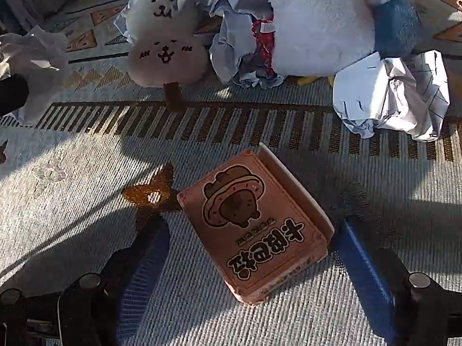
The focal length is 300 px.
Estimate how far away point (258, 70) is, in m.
0.163
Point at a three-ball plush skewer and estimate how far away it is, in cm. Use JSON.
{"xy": [163, 26], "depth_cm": 18.6}
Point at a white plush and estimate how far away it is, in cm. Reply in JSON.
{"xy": [325, 26], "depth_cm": 11.8}
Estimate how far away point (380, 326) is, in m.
0.066
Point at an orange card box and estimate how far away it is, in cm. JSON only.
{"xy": [255, 228], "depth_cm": 11.1}
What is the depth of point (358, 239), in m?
0.093
